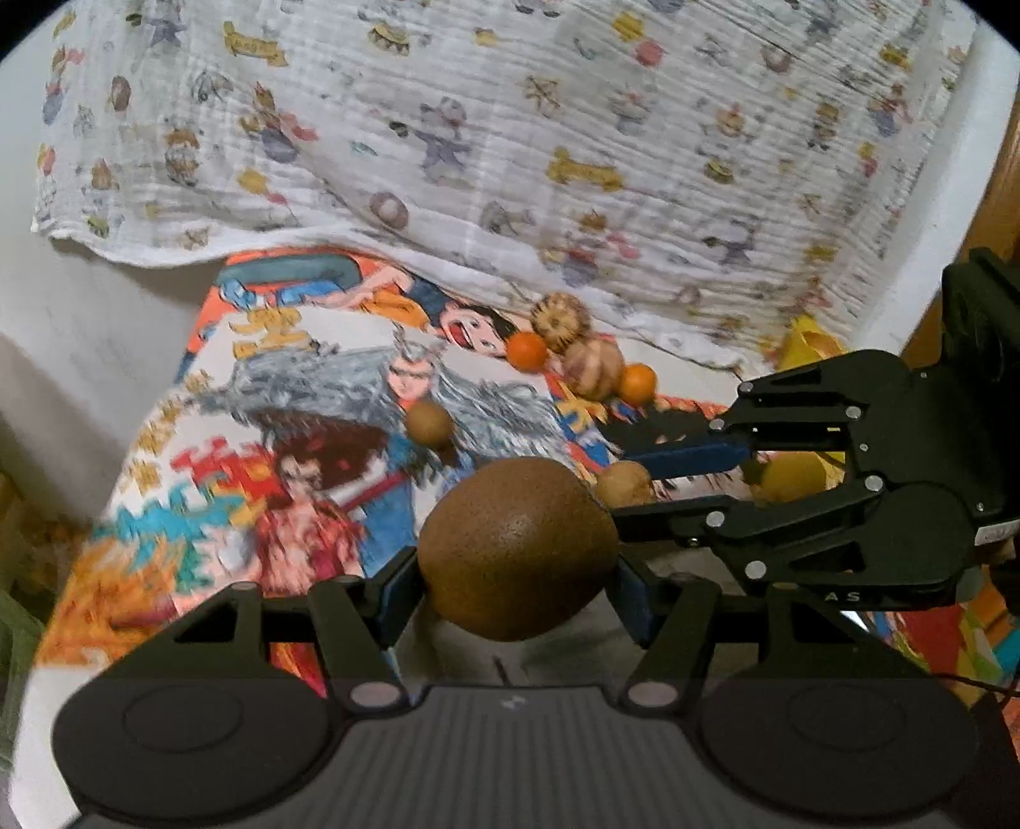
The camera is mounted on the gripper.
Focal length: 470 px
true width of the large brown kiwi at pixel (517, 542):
59 millimetres.
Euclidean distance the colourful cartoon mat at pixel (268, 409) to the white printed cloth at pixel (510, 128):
285 millimetres.
